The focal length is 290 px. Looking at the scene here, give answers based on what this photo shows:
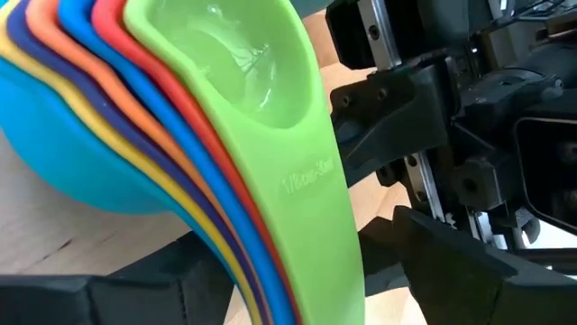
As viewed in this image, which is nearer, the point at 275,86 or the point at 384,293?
the point at 275,86

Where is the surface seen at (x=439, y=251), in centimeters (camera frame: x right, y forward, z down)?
(4.0, 7.7, 2.3)

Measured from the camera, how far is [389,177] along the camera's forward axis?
161 mm

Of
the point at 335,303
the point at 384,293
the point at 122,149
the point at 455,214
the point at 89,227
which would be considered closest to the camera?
the point at 122,149

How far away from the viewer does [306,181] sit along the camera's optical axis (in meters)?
0.07

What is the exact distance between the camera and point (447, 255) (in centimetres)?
7.4

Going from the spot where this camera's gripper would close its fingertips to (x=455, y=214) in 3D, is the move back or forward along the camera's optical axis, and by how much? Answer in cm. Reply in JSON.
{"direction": "forward", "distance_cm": 3.2}

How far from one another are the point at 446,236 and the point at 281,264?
45 millimetres

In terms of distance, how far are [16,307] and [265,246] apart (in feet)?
0.14

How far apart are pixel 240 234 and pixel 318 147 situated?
30 mm

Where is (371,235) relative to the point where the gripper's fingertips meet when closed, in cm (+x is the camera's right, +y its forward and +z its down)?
(3.1, 3.9, 1.6)

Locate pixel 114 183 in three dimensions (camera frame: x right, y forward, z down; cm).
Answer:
(-4.5, 7.4, 0.5)

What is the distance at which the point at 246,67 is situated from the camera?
3.04 inches

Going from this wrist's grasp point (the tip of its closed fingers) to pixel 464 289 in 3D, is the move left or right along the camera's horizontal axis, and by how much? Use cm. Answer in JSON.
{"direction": "right", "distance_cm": 3.1}

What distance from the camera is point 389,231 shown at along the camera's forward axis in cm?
14.8

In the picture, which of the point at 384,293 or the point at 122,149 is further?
the point at 384,293

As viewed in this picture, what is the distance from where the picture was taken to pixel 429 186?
0.460 feet

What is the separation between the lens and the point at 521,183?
0.12 meters

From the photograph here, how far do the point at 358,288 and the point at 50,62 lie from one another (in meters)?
0.10

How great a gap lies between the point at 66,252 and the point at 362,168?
10.8cm

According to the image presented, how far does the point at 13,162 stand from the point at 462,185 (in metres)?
0.17

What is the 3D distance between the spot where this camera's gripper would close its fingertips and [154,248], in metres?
0.07

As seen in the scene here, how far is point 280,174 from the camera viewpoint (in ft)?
0.22

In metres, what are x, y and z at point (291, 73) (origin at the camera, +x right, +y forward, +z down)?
(0.000, 0.079, -0.025)

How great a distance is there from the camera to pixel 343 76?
265mm

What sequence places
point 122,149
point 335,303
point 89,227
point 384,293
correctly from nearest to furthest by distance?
point 122,149, point 335,303, point 89,227, point 384,293

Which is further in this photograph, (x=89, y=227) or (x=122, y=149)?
(x=89, y=227)
